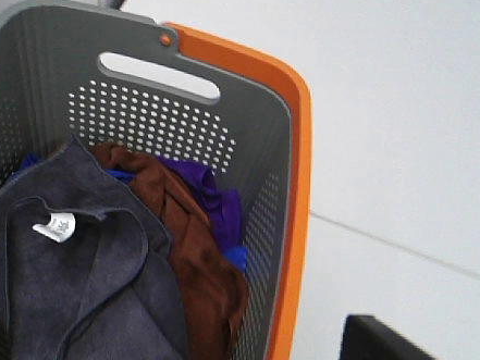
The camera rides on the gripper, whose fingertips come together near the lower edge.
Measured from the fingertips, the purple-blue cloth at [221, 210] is 44 cm away.
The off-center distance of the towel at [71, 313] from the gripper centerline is 8 cm to the left.
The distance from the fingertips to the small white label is 32 cm.
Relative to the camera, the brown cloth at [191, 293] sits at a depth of 45 cm.
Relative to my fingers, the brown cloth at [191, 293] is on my right.
